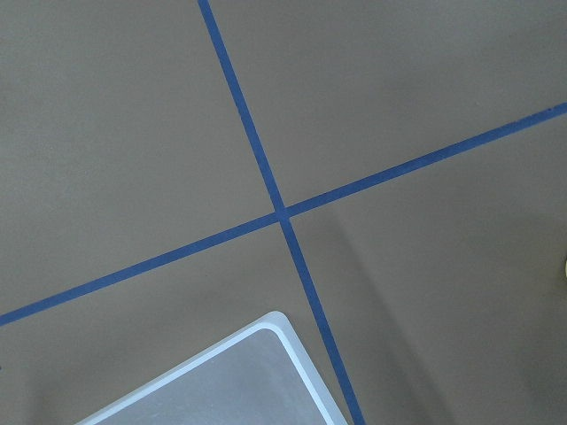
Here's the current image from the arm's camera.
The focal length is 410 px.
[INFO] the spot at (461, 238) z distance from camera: 37.8 cm
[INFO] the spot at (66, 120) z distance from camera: 40.8 cm
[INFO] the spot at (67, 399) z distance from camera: 39.6 cm
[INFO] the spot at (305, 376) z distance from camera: 28.7 cm
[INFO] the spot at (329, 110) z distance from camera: 39.1 cm
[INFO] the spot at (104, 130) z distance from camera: 40.5 cm
